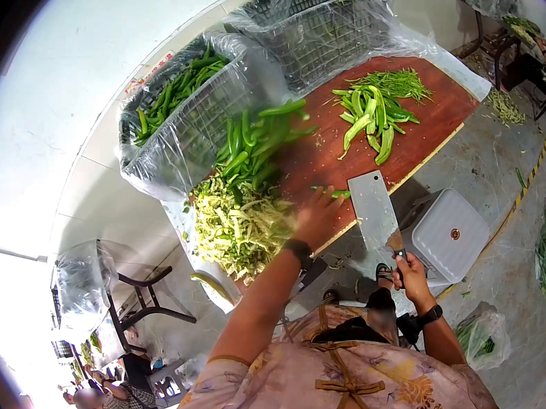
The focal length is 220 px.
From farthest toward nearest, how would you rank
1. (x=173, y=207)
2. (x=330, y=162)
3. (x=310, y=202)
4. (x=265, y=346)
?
(x=173, y=207), (x=330, y=162), (x=310, y=202), (x=265, y=346)

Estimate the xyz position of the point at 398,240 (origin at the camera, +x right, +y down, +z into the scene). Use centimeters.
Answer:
(27.5, 7.9, 41.0)

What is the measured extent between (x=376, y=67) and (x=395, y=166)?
38.0cm

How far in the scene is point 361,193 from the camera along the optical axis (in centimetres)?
48.0

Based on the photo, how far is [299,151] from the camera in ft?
1.887

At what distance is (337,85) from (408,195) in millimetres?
807

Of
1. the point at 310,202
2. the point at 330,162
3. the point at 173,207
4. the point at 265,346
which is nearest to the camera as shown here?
the point at 265,346

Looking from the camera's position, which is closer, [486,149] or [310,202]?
[310,202]

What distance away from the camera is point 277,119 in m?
0.607

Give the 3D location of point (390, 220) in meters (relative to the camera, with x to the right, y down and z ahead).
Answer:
(0.266, 0.034, 0.437)

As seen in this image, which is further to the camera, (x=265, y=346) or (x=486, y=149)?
(x=486, y=149)

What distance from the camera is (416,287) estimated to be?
1.089 feet

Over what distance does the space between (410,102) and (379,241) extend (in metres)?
0.441

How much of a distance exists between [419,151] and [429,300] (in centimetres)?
37.9

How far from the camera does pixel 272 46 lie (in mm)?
446

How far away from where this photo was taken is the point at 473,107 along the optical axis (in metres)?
0.412

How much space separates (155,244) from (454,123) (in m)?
1.889

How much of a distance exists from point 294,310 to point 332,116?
1.035 m

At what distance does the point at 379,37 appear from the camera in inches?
19.30

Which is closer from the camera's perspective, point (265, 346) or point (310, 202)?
point (265, 346)

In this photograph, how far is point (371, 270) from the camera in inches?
42.46

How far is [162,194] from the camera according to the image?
22.23 inches

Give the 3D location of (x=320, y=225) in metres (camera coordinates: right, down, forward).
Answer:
(0.102, 0.044, 0.451)
